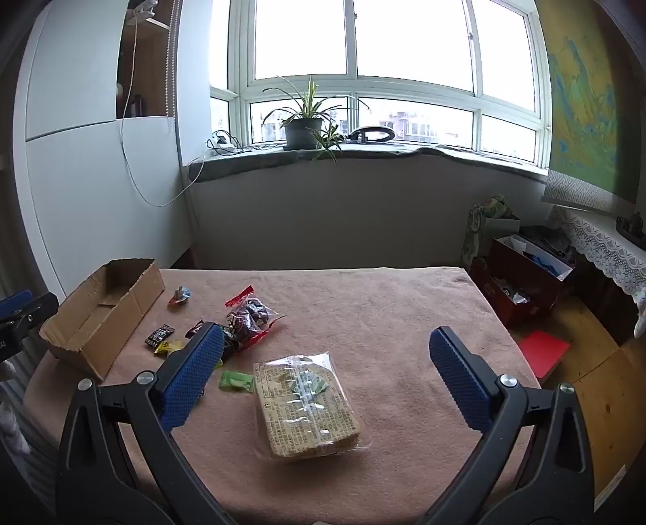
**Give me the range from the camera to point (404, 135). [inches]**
56.6 inches.

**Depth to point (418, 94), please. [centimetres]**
128.1 centimetres.

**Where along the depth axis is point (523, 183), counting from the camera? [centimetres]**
77.7 centimetres.

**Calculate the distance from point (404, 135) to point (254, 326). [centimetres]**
155.9 centimetres.

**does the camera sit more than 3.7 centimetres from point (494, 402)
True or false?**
True.

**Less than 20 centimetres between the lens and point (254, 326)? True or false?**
False.

